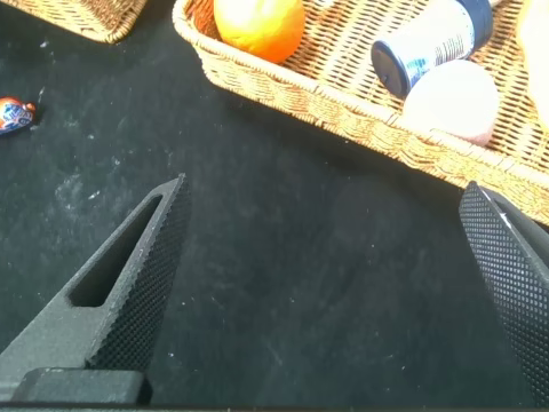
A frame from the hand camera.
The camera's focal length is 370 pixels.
(1) From the camera, how far is pixel (518, 334)?
(a) 8.8 centimeters
(b) 18.1 centimeters
Solution: (a) 8.8 centimeters
(2) What's the depth of pixel (121, 158) in this frame?
(a) 13.4 centimeters
(b) 34.9 centimeters
(c) 56.1 centimeters
(d) 21.7 centimeters
Solution: (b) 34.9 centimeters
(3) How far from the camera would you say pixel (24, 132) is?
(a) 79.7 centimeters
(b) 37.4 centimeters
Solution: (b) 37.4 centimeters
(4) How far back from the lens is pixel (125, 199)?
(a) 33.8 centimeters
(b) 17.5 centimeters
Solution: (a) 33.8 centimeters
(5) pixel (363, 78) further from lens than pixel (77, 323)
(a) No
(b) Yes
Solution: (b) Yes
